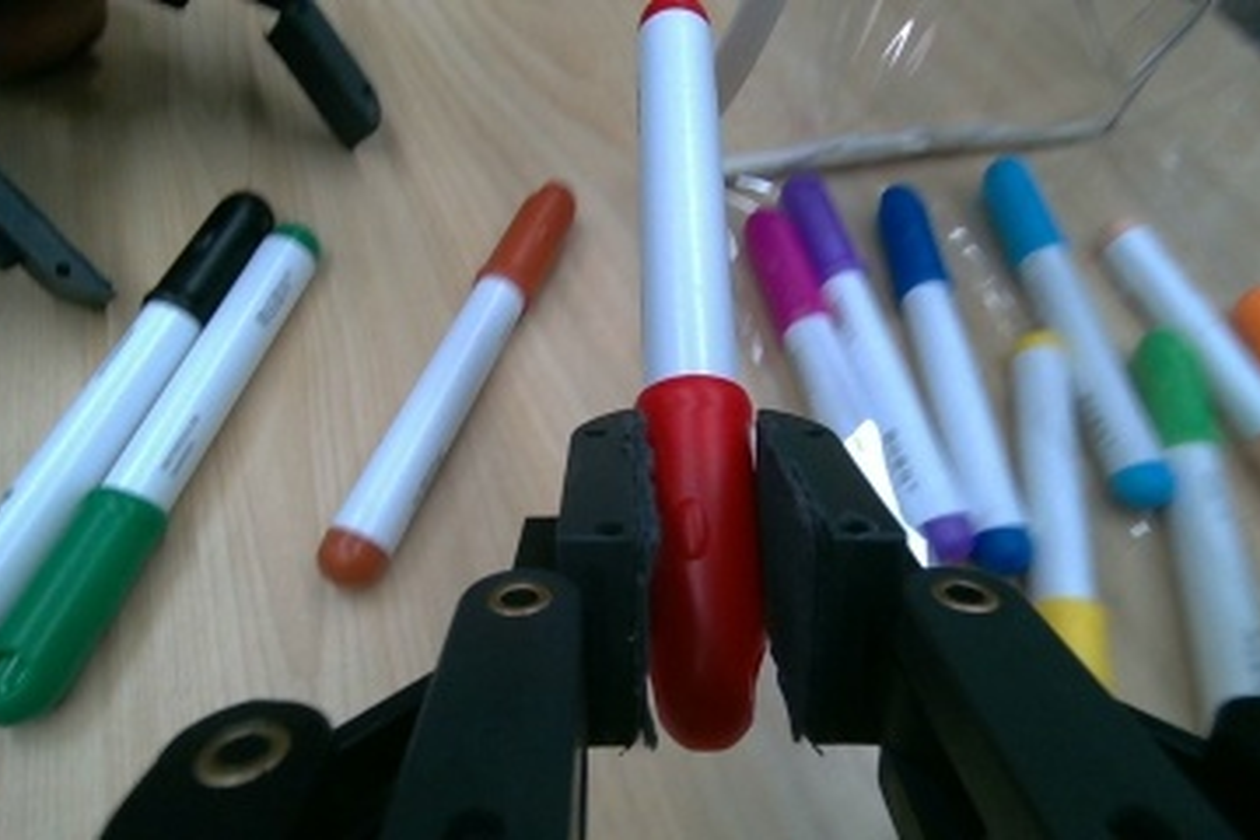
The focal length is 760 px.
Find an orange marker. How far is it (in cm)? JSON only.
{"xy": [372, 523], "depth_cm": 16.9}
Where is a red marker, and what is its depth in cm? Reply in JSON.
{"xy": [691, 404], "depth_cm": 11.1}
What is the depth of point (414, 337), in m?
0.212
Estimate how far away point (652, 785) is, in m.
0.160
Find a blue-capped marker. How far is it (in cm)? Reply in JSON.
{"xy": [1118, 428], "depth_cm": 21.3}
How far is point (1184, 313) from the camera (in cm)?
24.1
